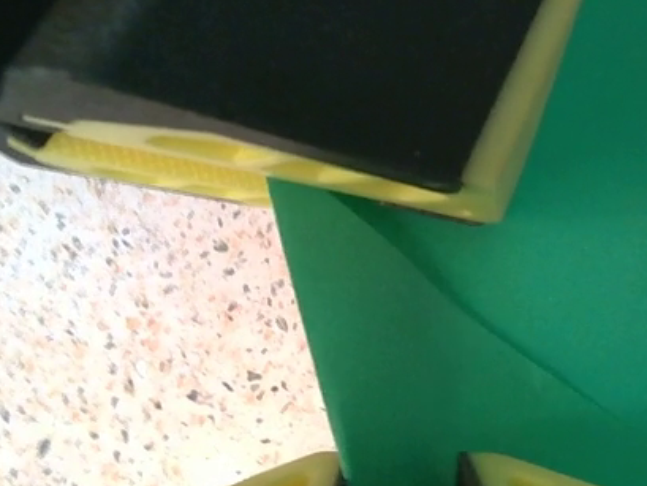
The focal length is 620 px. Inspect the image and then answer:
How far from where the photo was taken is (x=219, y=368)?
16.1cm

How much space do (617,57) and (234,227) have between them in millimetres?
105

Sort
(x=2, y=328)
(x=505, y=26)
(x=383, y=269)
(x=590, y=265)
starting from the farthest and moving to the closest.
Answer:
(x=2, y=328) > (x=590, y=265) > (x=383, y=269) > (x=505, y=26)

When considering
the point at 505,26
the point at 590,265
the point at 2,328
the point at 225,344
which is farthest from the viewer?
the point at 2,328

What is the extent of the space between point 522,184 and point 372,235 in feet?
0.149

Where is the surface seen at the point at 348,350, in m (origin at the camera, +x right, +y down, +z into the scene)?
(0.004, 0.016, 0.091)

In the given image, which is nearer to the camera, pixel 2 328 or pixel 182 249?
pixel 182 249

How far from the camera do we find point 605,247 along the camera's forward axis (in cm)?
11.9

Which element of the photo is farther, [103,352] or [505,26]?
[103,352]

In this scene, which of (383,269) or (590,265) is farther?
(590,265)

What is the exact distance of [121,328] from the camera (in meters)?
0.180

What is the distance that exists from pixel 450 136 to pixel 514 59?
11 millimetres

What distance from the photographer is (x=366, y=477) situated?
0.088 m

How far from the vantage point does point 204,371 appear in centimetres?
16.2

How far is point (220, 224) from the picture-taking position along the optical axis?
0.579 feet

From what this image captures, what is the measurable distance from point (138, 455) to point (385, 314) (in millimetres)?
97

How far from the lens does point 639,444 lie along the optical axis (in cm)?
10.9

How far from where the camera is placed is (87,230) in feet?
0.652

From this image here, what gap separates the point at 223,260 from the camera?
17.2 cm

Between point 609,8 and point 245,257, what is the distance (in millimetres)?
108

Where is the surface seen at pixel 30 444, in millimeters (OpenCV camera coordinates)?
(-80, 56, 180)

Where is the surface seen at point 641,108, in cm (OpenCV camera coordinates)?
(6.8, -2.9, 12.6)
